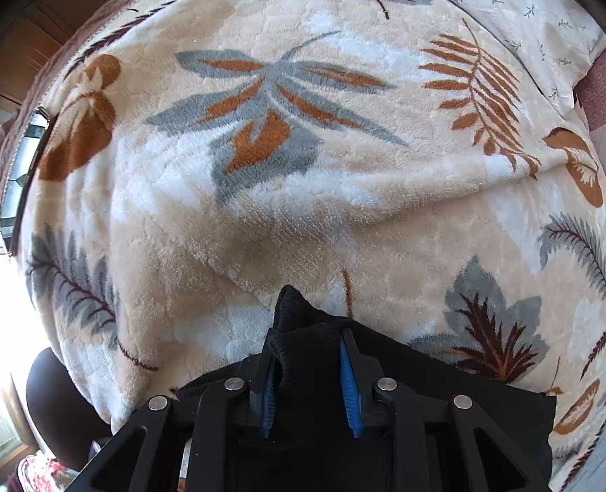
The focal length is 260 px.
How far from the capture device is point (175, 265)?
0.10 metres

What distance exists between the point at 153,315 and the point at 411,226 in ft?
0.47

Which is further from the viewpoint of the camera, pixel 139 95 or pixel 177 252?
pixel 139 95

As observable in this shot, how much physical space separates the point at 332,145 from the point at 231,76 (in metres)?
0.09

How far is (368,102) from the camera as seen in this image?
136 mm

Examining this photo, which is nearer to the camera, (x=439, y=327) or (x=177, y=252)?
(x=177, y=252)

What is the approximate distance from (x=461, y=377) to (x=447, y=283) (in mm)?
63

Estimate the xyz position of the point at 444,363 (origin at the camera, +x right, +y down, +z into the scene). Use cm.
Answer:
(8.4, 6.8, 12.1)

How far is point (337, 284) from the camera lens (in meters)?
0.13

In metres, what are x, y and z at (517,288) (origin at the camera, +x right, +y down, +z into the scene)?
(0.164, 0.028, 0.141)

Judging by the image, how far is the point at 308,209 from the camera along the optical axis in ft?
0.38

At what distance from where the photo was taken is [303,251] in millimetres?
124

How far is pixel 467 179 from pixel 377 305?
9.6cm

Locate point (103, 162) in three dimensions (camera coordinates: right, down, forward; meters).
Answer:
(-0.133, -0.060, 0.125)

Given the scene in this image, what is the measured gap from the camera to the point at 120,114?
0.407ft

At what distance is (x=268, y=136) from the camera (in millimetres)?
126

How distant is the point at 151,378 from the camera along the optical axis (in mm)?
112

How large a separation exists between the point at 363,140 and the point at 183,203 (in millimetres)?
100

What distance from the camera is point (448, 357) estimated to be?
0.450ft

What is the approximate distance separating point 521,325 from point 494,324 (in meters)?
0.04

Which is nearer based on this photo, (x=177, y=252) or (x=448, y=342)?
(x=177, y=252)
